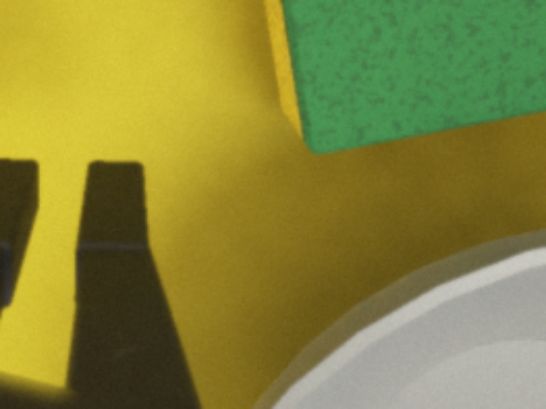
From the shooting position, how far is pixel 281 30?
0.514 ft

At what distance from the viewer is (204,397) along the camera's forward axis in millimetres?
209

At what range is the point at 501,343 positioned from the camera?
0.691 feet

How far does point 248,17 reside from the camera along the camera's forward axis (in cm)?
17.4
